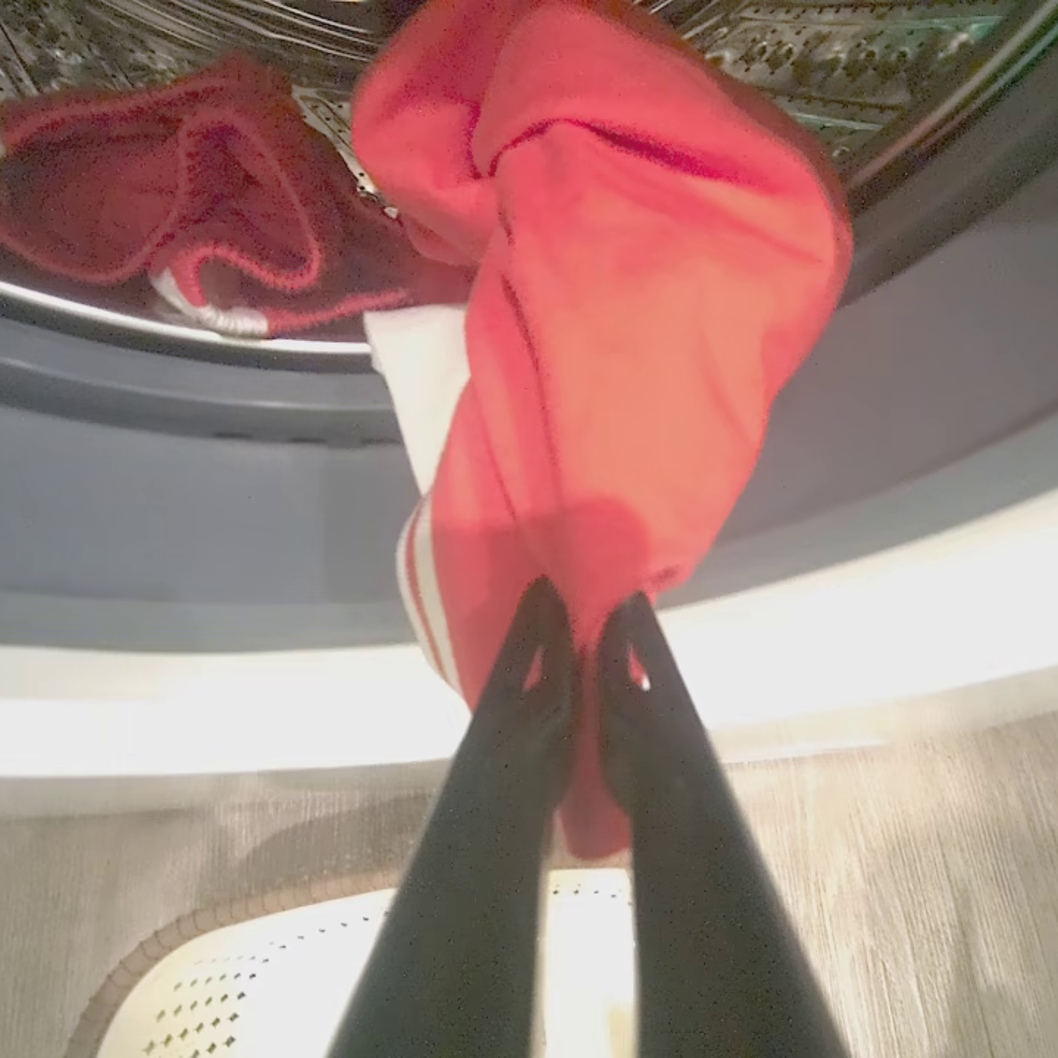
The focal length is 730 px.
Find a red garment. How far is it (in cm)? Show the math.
Location: (175, 185)
Edge pixels: (169, 85), (219, 330)
Apparent size = √((219 - 169)² + (330 - 85)²) = 250 px
Actual size ≈ 6.0 cm
Distance from the camera = focal length · actual size / apparent size = 730 · 6.0 / 250 = 17.5 cm
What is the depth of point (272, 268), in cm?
18.6
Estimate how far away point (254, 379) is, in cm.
18.5
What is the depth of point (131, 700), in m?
0.235
